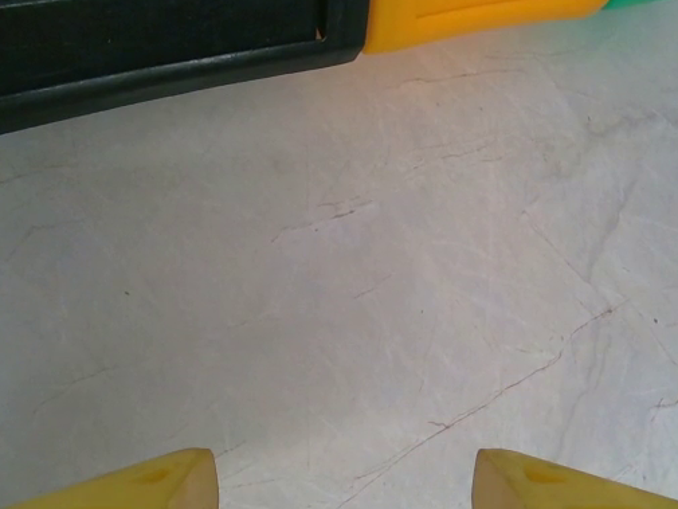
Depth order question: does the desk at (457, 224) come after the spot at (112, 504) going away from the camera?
yes
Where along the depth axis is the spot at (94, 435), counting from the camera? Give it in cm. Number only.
13.4
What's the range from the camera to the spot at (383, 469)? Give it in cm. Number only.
16.4
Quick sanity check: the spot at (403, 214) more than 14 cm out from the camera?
yes
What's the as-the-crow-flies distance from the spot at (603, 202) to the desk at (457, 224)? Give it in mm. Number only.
84
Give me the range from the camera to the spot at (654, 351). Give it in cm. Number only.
22.7
